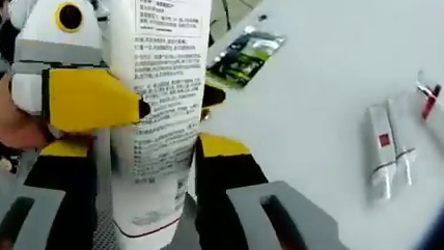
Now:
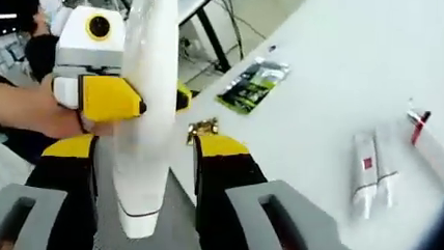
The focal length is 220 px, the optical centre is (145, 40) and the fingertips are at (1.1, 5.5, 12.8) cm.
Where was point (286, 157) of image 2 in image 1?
[292, 135]
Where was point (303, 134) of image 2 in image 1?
[308, 109]
